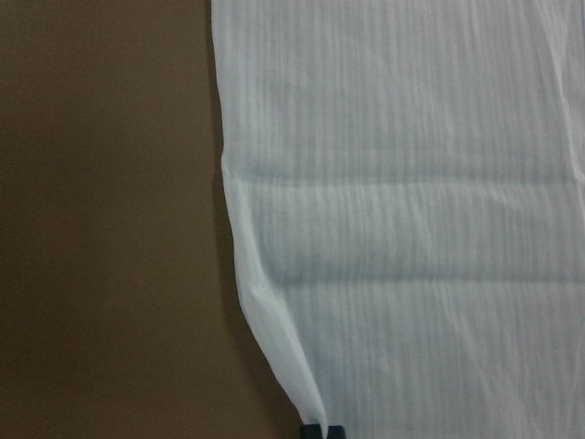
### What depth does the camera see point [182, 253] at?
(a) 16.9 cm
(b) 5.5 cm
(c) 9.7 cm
a

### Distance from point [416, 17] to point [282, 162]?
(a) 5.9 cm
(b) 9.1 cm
b

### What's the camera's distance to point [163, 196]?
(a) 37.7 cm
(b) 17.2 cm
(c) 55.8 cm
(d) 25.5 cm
b

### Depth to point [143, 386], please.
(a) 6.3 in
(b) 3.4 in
a

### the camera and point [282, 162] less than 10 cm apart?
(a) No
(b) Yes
a

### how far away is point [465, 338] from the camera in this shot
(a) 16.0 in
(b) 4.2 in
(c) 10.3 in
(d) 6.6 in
d

